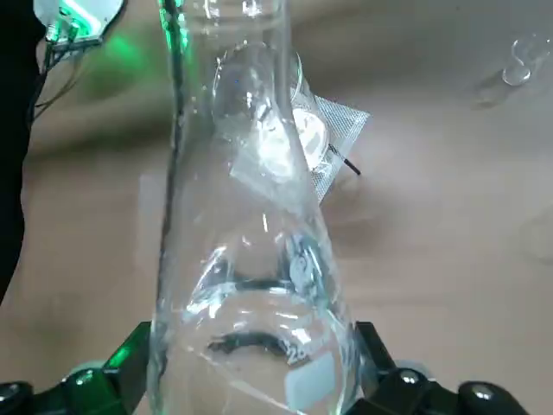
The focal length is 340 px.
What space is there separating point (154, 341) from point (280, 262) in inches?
5.90

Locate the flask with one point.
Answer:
(250, 259)

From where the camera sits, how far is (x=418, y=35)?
1.615 feet

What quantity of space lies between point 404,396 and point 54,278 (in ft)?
2.364

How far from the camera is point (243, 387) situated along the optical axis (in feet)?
0.449

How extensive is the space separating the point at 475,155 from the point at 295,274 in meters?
0.328

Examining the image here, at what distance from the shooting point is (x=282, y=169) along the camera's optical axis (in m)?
0.342

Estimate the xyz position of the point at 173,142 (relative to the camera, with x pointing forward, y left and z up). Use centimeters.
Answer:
(60.8, 19.0, 12.1)

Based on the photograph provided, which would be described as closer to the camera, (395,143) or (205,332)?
(205,332)

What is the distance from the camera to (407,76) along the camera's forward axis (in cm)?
48.5

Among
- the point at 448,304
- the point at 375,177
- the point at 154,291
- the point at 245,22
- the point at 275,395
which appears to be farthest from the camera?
the point at 154,291

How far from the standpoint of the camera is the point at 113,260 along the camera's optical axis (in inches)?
23.44

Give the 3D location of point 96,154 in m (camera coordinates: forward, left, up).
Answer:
(0.672, 0.367, 0.110)

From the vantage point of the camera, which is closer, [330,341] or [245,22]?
[330,341]

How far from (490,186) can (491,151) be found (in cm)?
4.6

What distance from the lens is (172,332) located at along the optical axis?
149mm

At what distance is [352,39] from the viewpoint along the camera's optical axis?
530 mm

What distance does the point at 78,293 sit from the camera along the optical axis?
1.991 ft
